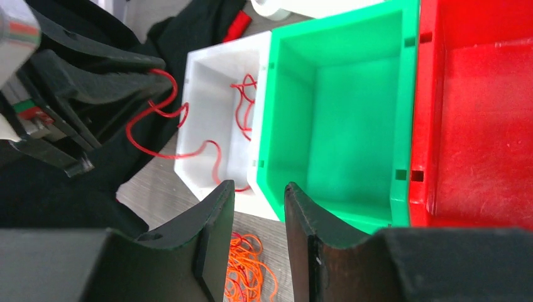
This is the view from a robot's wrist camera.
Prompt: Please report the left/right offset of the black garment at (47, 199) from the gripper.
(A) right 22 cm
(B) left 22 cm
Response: B

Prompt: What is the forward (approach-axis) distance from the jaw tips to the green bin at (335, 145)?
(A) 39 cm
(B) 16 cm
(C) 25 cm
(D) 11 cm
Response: D

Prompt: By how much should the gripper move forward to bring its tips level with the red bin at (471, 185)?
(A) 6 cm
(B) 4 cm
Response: B

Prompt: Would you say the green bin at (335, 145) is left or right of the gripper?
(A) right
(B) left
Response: A

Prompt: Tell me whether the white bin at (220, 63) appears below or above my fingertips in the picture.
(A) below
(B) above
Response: B

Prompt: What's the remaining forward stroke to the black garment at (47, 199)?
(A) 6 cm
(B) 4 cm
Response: A

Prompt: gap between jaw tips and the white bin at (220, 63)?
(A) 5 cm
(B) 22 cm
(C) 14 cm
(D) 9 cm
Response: B

